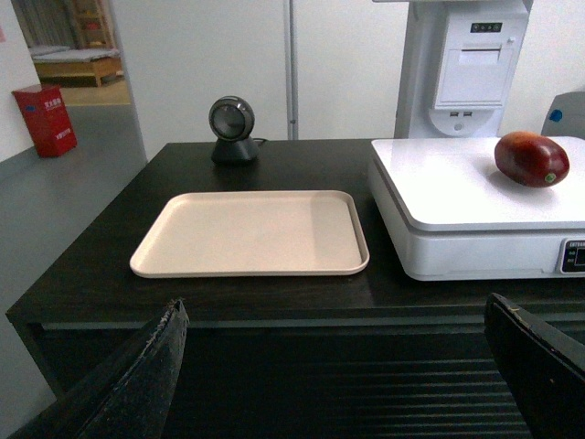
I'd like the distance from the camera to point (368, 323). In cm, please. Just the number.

41

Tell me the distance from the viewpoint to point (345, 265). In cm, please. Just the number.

46

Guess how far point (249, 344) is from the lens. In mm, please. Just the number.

417

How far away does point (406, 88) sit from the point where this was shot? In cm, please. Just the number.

68

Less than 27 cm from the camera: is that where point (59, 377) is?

No

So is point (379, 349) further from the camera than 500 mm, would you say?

No

